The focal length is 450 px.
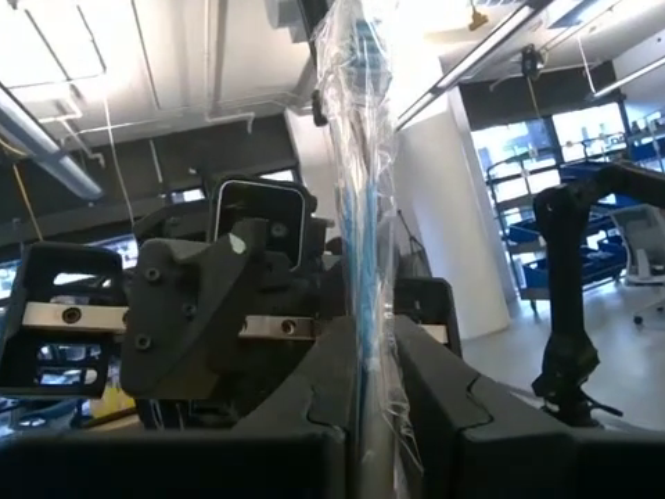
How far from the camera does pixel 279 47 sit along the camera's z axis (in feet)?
12.222

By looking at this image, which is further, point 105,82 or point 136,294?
point 105,82

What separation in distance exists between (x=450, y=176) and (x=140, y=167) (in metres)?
3.241

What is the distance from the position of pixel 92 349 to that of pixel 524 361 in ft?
13.415

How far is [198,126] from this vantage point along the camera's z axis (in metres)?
4.644

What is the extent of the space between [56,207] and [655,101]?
21.803 feet

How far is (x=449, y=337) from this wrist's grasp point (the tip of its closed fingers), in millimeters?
113

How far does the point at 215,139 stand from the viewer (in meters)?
4.758

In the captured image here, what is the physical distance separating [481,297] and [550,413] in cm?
422.0

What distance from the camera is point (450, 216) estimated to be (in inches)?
193.11

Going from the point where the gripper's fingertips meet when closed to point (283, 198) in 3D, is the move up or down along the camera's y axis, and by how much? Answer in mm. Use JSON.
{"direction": "up", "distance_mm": 46}

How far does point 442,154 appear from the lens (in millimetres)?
4917

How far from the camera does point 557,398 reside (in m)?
0.725

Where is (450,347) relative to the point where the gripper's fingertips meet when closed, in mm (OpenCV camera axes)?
(44, 25, 98)

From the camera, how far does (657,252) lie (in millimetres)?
3573

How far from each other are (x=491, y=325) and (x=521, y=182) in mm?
1797

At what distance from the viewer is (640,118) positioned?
532.8 centimetres

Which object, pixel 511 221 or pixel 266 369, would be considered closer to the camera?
pixel 266 369

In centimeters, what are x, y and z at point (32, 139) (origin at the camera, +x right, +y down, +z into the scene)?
(-176.9, -64.9, 264.1)

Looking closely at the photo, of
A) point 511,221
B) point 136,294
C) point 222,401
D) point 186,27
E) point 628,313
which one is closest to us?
point 136,294

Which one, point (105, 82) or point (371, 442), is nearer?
point (371, 442)

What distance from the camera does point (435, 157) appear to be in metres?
4.953

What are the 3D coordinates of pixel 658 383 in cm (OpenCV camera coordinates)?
(200.5, 82.2, 270.3)

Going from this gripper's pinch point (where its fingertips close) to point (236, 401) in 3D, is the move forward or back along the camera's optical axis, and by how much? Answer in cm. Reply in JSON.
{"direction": "forward", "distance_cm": 7.7}

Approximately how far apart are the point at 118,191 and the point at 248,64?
182.3 cm

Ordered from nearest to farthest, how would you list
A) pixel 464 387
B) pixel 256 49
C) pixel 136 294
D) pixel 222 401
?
pixel 464 387
pixel 136 294
pixel 222 401
pixel 256 49

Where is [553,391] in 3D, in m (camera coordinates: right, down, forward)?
(0.362, 0.233, 0.725)
